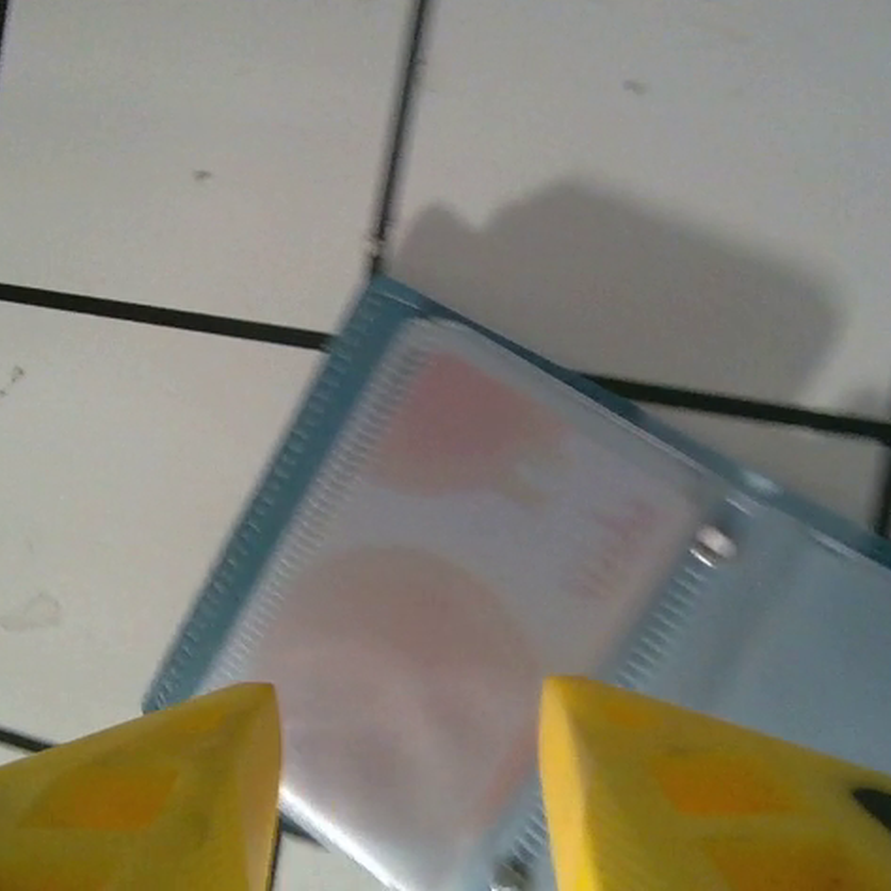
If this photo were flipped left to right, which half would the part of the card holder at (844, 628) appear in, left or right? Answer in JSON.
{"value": "left"}
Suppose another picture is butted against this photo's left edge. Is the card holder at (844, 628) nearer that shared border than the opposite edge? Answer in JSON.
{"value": "no"}
